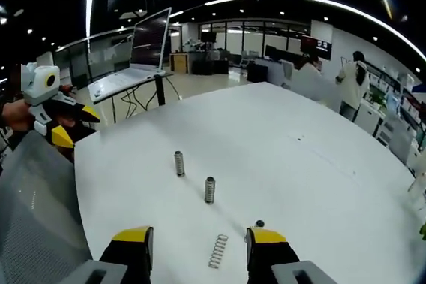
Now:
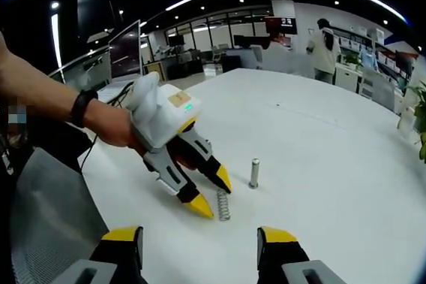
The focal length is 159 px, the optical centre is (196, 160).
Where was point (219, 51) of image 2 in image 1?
[248, 57]
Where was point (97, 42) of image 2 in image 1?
[129, 20]
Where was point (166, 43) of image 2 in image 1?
[197, 37]
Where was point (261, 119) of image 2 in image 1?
[277, 152]
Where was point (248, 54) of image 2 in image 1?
[277, 68]
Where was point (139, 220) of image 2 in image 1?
hidden
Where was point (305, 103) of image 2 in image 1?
[327, 143]
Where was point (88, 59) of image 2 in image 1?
[117, 35]
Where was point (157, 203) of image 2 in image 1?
hidden
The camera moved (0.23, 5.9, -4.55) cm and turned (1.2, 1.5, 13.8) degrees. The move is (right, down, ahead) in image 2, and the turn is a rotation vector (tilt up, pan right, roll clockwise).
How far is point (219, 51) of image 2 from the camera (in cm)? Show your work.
In image 1: (248, 57)
Lens distortion: too large to triangulate
Depth by eye ≈ 450.2 cm
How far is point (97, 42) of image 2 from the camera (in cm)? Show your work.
In image 1: (129, 20)
Lens distortion: too large to triangulate
Depth by eye ≈ 380.5 cm
